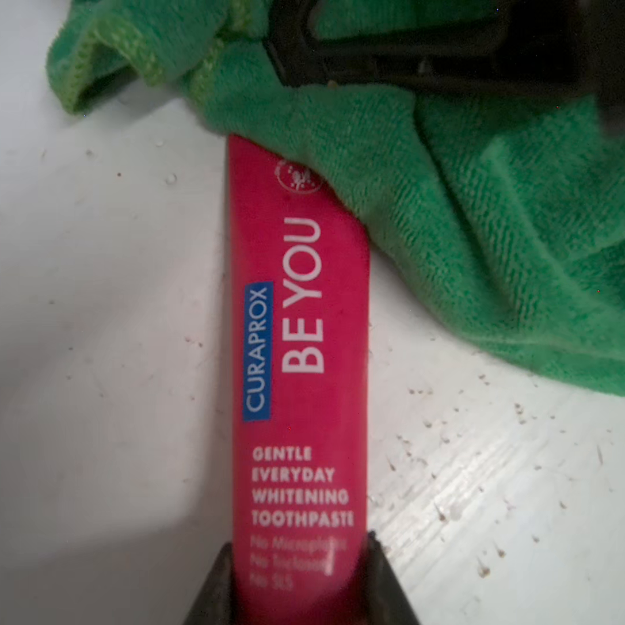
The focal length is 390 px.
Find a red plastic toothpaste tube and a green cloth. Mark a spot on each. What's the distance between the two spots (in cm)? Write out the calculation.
Red plastic toothpaste tube: pixel (297, 238), depth ~ 9.7 cm
Green cloth: pixel (581, 248), depth ~ 8.4 cm
Difference in the image plane ~ 6.2 cm
Depth difference = 9.7 - 8.4 = 1.3 cm
Straight-line distance = sqrt(difference in the image plane**2 + depth difference**2) = sqrt(6.2**2 + 1.3**2) = 6.3 cm
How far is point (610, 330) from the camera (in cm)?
9.0
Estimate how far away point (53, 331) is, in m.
0.10
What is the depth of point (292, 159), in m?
0.10
